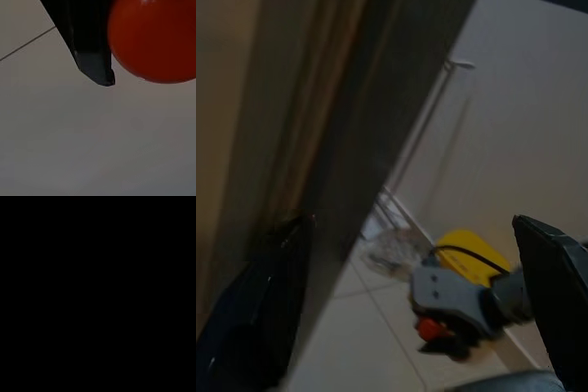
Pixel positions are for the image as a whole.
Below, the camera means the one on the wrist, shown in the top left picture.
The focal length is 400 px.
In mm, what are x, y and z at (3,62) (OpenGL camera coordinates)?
(-159, 59, -689)

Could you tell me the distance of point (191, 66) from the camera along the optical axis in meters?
0.074

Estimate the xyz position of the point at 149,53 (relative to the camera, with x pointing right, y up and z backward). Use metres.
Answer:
(0.009, 0.008, -0.073)

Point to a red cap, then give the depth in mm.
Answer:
(171,20), 69 mm

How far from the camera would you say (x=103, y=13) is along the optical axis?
7.4 cm

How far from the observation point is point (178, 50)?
0.072 m

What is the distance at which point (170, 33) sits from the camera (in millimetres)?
70

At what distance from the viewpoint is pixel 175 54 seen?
73 millimetres

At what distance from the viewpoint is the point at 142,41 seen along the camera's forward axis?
2.83 inches

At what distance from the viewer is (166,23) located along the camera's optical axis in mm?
69

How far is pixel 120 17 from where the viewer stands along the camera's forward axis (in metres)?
0.071
